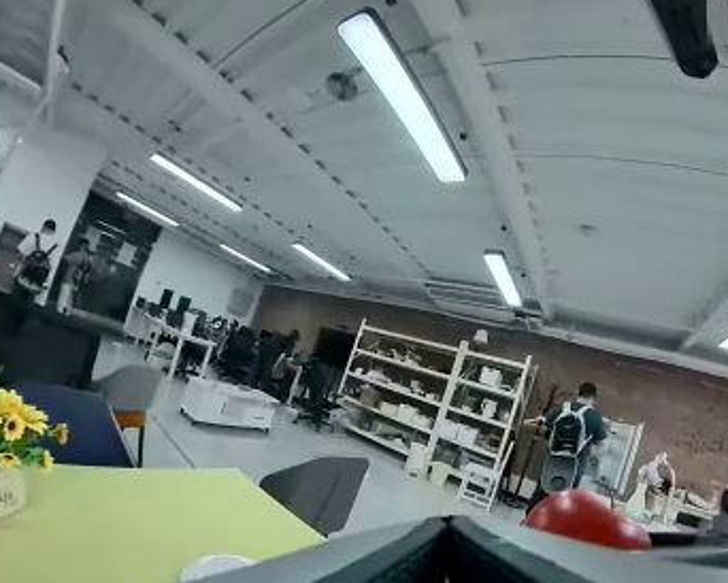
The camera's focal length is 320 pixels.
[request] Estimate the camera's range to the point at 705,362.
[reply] 270.0 cm
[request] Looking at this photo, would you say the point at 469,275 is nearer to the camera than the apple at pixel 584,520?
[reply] no
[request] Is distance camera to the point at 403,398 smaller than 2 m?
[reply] no
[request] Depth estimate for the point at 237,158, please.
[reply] 387.5 cm
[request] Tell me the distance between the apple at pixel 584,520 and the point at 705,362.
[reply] 510.6 cm
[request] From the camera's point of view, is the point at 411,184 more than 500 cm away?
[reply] no
